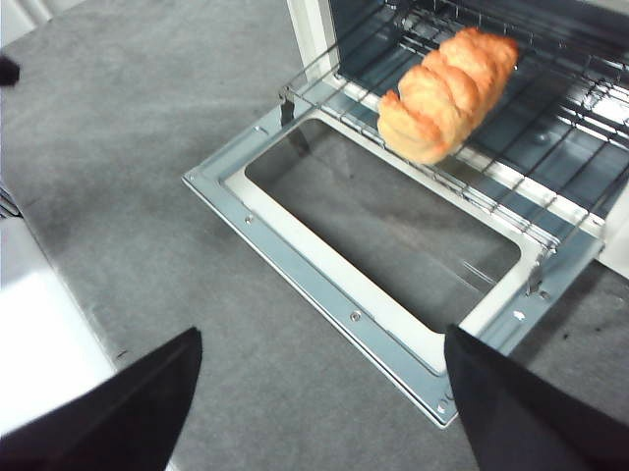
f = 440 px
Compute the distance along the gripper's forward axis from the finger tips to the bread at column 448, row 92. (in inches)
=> 7.4
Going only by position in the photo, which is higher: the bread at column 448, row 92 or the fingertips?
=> the bread at column 448, row 92
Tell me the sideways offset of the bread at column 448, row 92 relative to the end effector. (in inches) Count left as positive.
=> -3.1
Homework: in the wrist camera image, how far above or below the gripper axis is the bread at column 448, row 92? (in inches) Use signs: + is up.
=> 2.1
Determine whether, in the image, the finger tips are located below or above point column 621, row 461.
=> above
